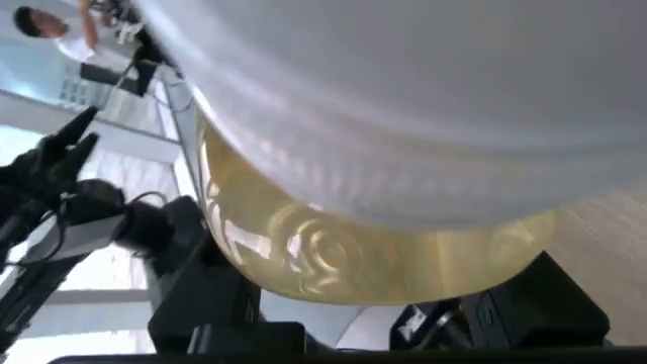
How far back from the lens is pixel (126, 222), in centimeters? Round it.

58 centimeters.

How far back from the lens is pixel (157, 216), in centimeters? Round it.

63 centimeters.

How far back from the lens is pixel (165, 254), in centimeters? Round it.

63 centimeters.

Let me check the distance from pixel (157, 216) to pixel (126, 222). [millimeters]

57 millimeters.

